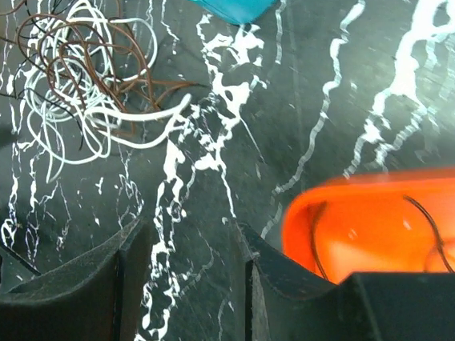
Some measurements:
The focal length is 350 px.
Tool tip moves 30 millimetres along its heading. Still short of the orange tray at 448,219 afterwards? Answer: No
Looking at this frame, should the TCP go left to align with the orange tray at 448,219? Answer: No
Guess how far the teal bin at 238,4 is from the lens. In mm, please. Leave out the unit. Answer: 197
